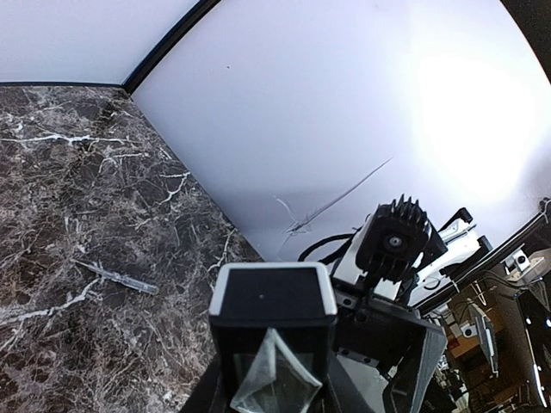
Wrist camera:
I want to know how far the spot at (364, 201) is from the camera. 71.3 centimeters
Distance, the spot at (364, 201) to the spot at (483, 249)? 34.7 centimeters
Guess how far the spot at (367, 340) is from the lens. 19.9 centimeters
Find the distance between the spot at (464, 305) and the spot at (421, 17). 79.6 centimeters
Based on this photo, what's the distance between the spot at (42, 225) and the spot at (367, 340)? 38.0 centimeters
What's the depth to the spot at (164, 386)? 30.5 centimeters
Depth of the spot at (483, 249) from the viewer? 39.8 centimeters
Is the spot at (42, 225) further away from the camera than the spot at (464, 305)? No
